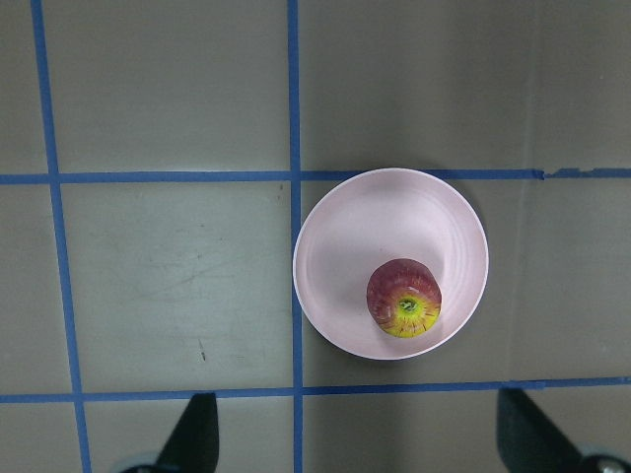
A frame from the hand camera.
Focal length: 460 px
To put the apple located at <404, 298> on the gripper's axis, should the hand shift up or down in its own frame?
down
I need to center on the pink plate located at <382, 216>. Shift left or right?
right
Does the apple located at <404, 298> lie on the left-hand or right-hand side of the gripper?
right
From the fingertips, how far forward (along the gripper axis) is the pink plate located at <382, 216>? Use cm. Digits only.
32.2
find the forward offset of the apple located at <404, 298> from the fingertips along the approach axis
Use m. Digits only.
0.261
